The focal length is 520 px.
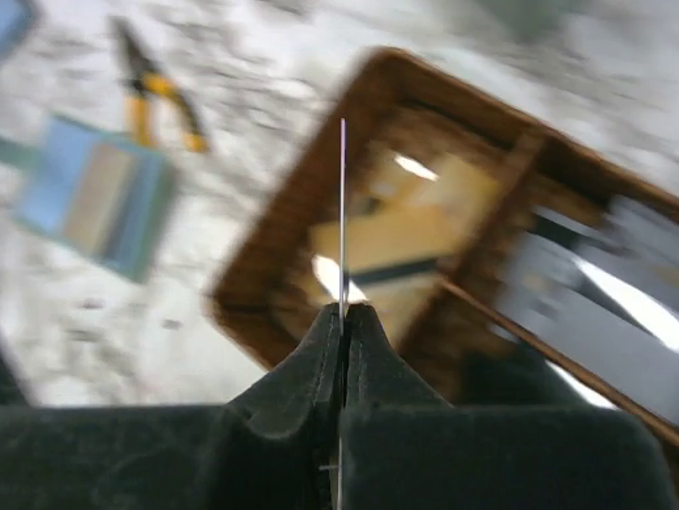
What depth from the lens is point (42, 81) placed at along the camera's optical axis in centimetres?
49.0

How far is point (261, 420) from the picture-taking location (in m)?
0.07

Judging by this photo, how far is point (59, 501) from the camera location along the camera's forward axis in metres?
0.03

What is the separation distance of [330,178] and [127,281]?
0.19 metres

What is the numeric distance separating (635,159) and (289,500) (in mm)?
325

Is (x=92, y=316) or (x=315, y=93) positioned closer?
(x=315, y=93)

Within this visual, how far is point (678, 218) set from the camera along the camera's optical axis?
24.3 centimetres

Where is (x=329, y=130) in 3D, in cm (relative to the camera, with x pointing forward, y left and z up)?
(31.5, 0.6, 7.6)

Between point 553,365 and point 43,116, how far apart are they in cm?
47.9

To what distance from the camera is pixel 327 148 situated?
0.32m

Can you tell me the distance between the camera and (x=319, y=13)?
15.63 inches

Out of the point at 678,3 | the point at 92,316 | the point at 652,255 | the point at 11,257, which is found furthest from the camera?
the point at 11,257

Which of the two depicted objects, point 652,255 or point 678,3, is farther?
point 678,3

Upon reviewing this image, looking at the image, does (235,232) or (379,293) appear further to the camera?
(235,232)

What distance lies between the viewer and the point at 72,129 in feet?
1.54

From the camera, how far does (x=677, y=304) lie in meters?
0.28

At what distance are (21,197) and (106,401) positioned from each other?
0.21 metres

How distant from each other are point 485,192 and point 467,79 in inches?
3.26

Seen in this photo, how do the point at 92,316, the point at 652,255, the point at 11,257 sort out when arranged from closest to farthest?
the point at 652,255 < the point at 92,316 < the point at 11,257

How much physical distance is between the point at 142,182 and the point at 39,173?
0.12 meters

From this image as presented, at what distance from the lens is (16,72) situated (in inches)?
19.85

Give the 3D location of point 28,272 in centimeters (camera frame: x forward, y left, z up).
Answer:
(46.4, 27.2, -1.5)

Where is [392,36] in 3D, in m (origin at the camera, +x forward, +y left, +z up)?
(0.373, -0.039, 0.161)
